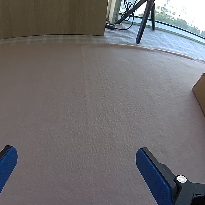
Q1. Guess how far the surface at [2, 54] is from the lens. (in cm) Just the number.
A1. 31.2

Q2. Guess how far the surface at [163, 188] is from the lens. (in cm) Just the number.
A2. 6.9

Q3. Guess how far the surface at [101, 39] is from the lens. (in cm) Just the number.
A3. 41.8

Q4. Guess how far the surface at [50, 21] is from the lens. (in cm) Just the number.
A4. 36.0

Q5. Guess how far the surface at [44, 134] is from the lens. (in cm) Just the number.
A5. 22.1

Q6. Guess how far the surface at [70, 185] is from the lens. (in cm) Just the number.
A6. 18.4

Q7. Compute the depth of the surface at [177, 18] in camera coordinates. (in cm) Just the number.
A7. 56.1

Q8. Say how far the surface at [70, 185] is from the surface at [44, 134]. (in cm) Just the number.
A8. 9.3

